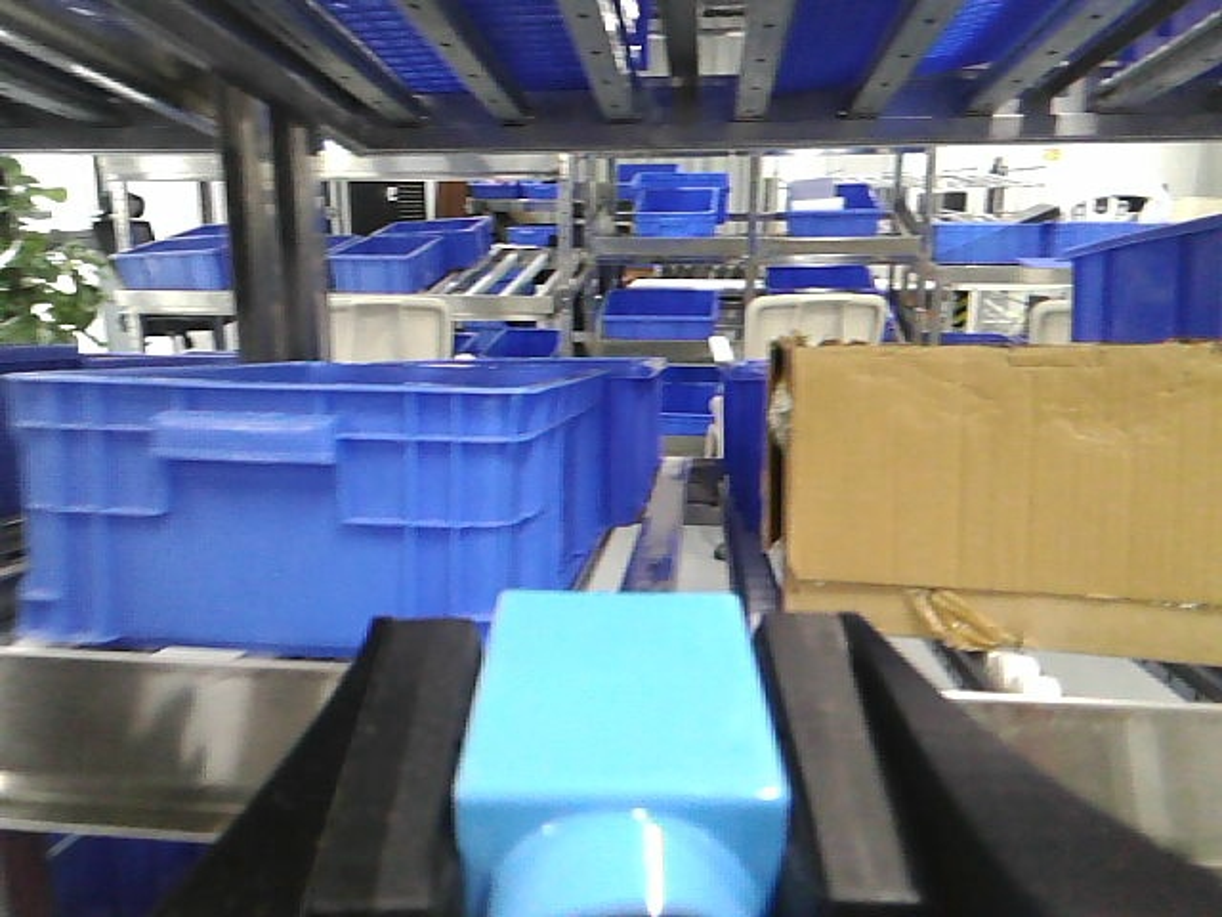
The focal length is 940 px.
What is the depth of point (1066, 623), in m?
0.601
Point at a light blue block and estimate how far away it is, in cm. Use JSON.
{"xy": [625, 738], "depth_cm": 8.8}
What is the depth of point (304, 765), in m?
0.086
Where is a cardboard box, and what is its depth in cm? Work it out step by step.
Pixel: (995, 488)
Edge pixels: (993, 647), (994, 349)
Apparent size = sqrt((994 - 993)**2 + (647 - 349)**2) = 298 px
Real size ~ 18.6 cm
Distance = focal length * real size / apparent size = 940 * 18.6 / 298 = 58.7 cm
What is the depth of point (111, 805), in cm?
52.7
